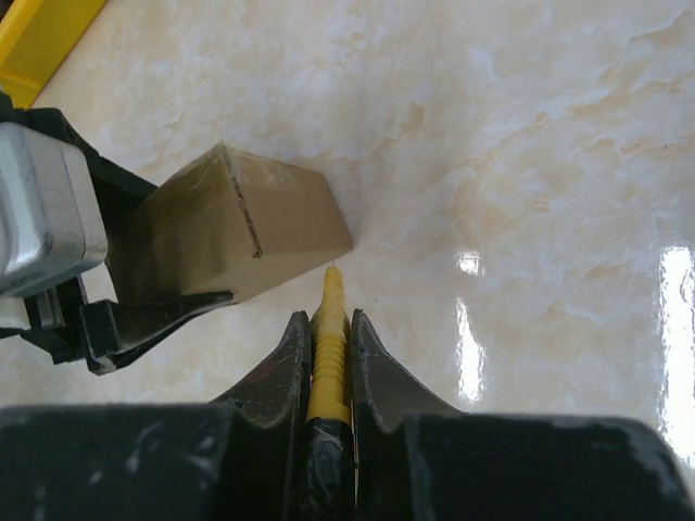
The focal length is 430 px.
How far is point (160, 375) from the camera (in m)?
0.383
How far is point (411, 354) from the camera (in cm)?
28.3
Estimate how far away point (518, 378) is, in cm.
25.4
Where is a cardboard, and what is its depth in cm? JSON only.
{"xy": [242, 221], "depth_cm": 20.9}
